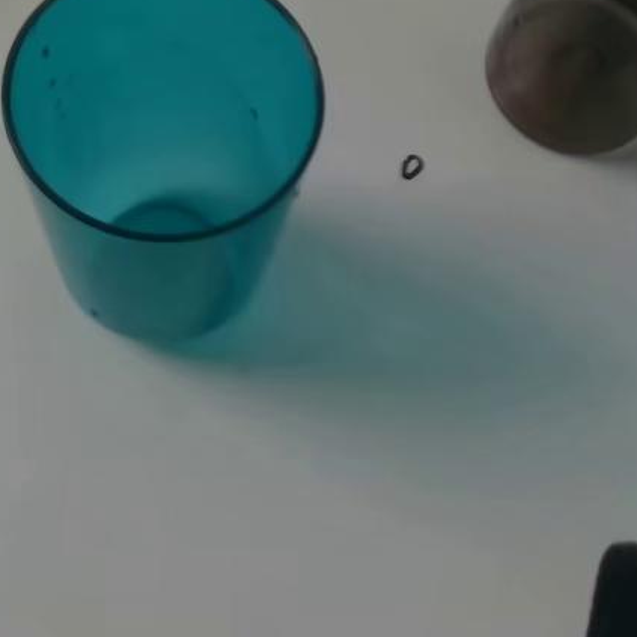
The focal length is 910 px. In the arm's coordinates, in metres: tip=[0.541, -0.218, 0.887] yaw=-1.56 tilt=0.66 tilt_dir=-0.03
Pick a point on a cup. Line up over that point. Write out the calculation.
Cup: at (568, 91)
Where the gripper would land: (176, 583)
Gap right in the image ≈ 0.127 m
Gap up in the image ≈ 0.156 m
Image right, in the arm's axes = (cos(yaw), sin(yaw)) = (cos(-1.56), sin(-1.56)) = (0.011, -1.000)
Image up, in the arm's axes = (-sin(yaw), cos(yaw)) = (1.000, 0.011)
Move = gap right × image right + gap up × image up = 0.127 × (0.011, -1.000) + 0.156 × (1.000, 0.011) = (0.157, -0.125) m
Target = tip + move = (0.541, -0.218) + (0.157, -0.125) = (0.698, -0.343) m
Distance to move = √(0.157² + (-0.125)²) = 0.201 m
Lined up already (within 0.02 m)? 0.201 ≥ 0.02, so no
